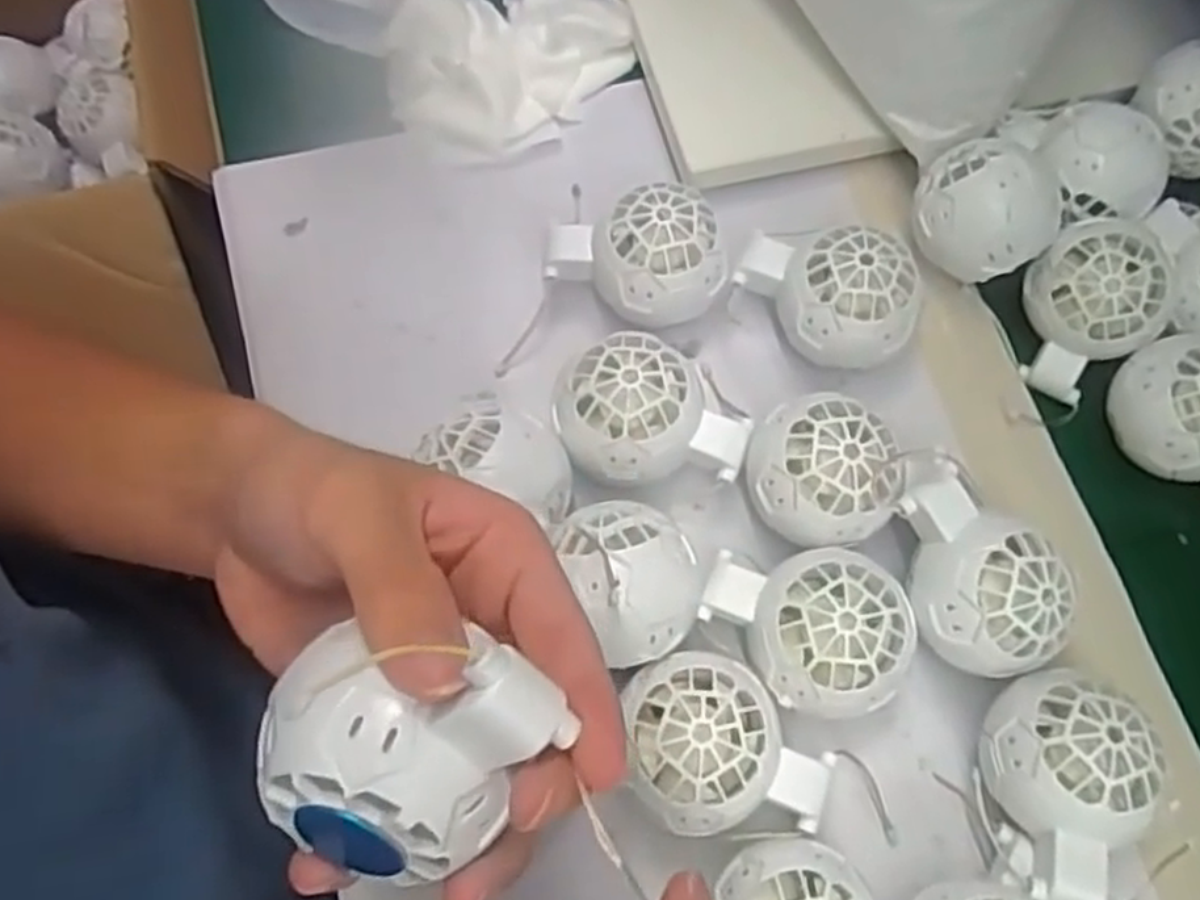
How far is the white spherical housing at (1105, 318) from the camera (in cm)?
44.4
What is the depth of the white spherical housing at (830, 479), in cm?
40.4
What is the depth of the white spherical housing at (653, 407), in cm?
41.4
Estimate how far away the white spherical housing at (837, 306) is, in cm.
43.1
